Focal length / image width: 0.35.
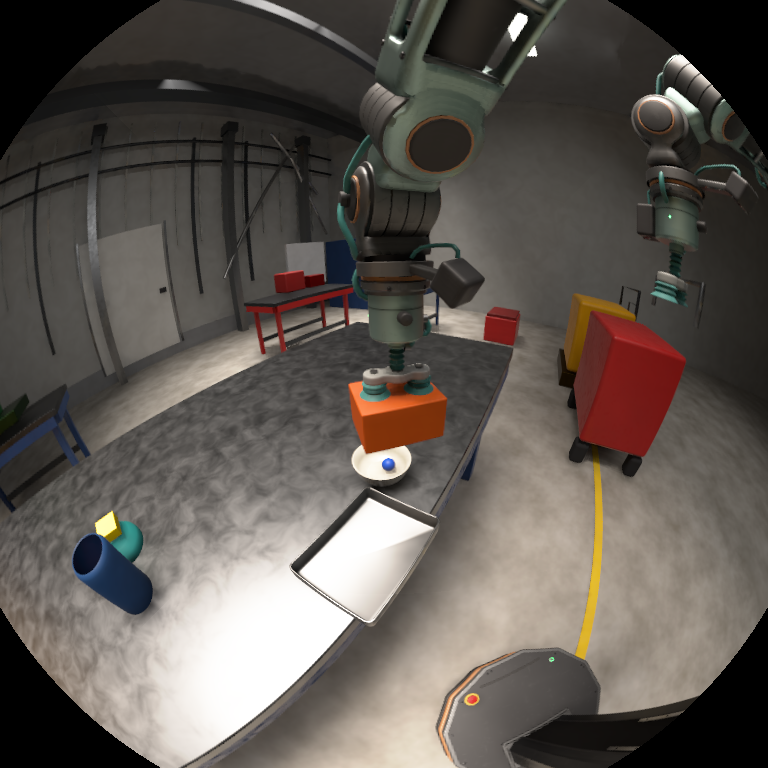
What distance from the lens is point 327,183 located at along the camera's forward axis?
20.411ft

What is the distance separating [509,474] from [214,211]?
657.4 cm

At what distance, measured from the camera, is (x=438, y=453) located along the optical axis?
0.618 m

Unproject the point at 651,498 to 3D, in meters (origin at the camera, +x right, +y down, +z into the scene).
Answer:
(1.926, 0.824, 1.101)

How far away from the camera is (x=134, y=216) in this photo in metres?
2.625

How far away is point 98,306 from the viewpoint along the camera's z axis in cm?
235.9

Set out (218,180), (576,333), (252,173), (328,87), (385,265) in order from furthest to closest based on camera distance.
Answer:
1. (252,173)
2. (218,180)
3. (328,87)
4. (576,333)
5. (385,265)

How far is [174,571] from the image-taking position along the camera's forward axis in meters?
0.302

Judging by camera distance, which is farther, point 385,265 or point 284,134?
point 284,134

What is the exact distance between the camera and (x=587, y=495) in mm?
1303

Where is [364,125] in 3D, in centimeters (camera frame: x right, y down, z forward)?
(-1.4, -18.6, 12.9)

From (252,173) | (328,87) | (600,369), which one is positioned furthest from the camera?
(252,173)

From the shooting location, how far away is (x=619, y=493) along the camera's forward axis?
1.238 meters

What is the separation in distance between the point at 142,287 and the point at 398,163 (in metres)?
5.579

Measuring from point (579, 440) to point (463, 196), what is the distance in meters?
5.564

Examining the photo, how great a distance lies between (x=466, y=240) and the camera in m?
5.186

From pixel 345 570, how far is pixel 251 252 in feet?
20.870

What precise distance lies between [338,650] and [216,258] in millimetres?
6276

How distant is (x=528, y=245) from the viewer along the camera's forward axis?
4500mm

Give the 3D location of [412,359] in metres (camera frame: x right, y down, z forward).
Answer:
(0.121, -0.104, 1.131)

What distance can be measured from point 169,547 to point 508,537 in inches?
57.81

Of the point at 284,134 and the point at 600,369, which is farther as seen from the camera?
the point at 284,134
